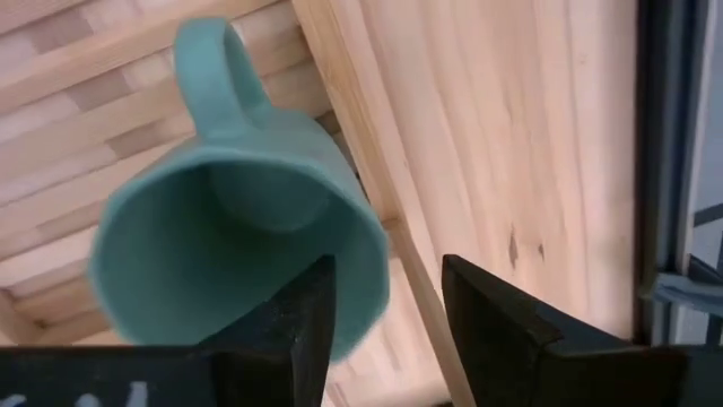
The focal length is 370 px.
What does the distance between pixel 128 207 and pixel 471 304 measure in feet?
0.310

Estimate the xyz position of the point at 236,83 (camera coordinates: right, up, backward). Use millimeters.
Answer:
(-36, 37, -108)

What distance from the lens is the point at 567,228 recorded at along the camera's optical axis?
0.241 metres

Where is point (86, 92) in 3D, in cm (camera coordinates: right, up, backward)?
(-12.7, 5.4, -16.9)

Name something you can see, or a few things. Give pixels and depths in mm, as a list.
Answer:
- green mug (231,244): 179 mm

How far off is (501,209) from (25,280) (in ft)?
0.934

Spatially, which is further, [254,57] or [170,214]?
[254,57]

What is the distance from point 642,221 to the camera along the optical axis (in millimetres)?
245

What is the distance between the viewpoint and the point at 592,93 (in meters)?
0.199

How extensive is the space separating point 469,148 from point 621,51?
0.302 feet

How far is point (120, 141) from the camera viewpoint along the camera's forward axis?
180 mm

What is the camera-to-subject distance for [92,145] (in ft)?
0.589

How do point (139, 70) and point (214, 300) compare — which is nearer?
point (214, 300)

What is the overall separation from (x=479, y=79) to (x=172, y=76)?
0.496 ft

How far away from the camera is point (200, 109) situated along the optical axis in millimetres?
98

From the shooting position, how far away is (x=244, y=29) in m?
0.165

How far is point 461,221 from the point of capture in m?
0.228

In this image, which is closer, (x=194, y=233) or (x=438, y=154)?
(x=194, y=233)
